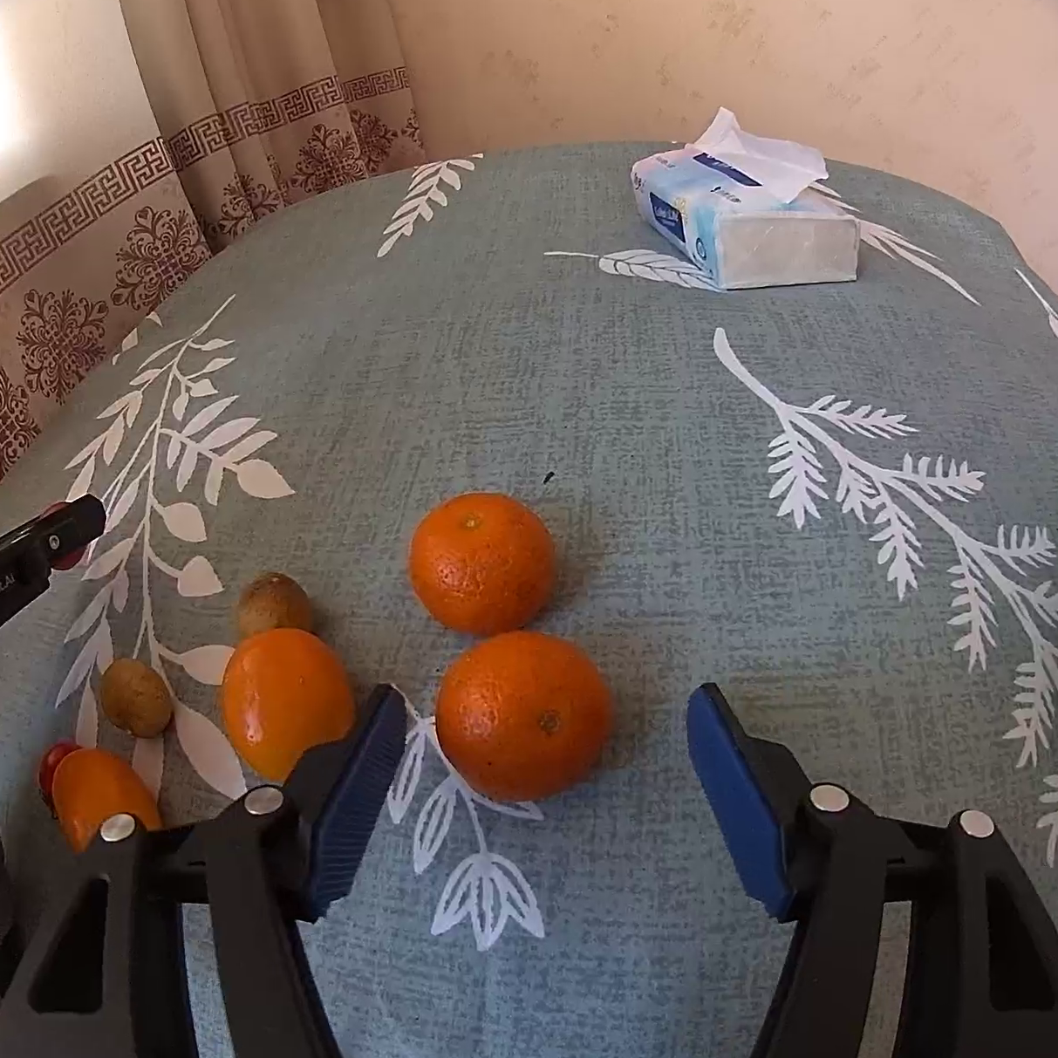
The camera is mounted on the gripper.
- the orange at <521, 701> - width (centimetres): 3.8
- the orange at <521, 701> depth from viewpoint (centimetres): 10.6
